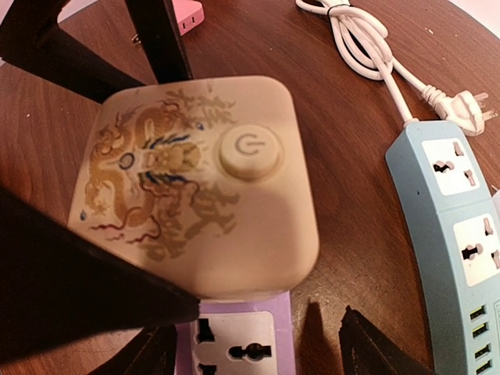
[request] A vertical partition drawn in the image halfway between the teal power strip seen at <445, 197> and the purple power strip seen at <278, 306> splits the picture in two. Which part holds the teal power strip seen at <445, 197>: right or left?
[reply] Right
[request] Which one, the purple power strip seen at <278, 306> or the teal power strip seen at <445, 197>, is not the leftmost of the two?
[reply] The teal power strip
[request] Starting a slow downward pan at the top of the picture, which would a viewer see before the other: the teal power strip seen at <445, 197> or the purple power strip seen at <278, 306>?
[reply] The teal power strip
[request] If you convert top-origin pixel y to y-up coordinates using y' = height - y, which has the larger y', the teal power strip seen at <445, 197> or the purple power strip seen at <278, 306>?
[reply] The teal power strip
